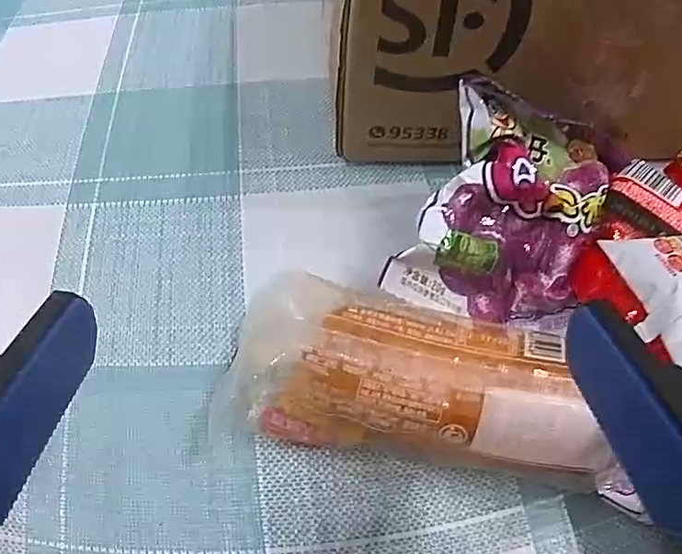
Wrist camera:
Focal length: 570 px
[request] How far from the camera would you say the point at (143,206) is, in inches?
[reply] 10.8 in
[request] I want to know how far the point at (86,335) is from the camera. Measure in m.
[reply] 0.108 m
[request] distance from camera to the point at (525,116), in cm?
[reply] 22.1 cm
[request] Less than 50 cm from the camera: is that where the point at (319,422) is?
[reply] yes
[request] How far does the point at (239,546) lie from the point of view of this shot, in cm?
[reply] 19.3 cm
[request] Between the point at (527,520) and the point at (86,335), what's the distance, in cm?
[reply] 17.5 cm
